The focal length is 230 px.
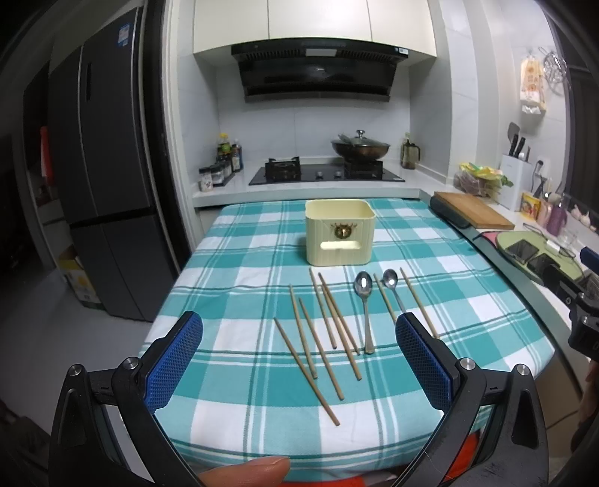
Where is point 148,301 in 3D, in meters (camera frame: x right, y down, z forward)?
(-0.911, 0.321, 1.170)

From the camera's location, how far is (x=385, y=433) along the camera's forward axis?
211 millimetres

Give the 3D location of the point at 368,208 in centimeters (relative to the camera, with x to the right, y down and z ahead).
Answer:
(17.8, -9.9, 55.9)

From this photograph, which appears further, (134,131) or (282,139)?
(282,139)

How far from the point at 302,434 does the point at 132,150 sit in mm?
1109

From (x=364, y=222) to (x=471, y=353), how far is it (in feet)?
1.16

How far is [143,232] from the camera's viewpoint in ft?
3.08

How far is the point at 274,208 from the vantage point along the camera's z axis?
889mm

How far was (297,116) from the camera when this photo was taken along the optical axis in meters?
1.27

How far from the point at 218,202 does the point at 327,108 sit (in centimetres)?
90.3

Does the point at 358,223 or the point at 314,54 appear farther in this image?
the point at 314,54

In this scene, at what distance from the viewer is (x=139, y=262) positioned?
1026 millimetres

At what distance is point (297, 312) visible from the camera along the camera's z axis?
425 millimetres

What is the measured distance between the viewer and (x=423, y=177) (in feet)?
3.66

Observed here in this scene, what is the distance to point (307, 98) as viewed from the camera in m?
1.21

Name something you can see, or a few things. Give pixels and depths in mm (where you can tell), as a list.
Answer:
- fridge [101, 180]
- teal checked tablecloth [243, 412]: 254 mm
- cream utensil holder [340, 237]: 509 mm
- gas hob [326, 174]: 1109 mm

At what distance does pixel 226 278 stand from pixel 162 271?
0.75m

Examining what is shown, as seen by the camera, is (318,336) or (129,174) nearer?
(318,336)
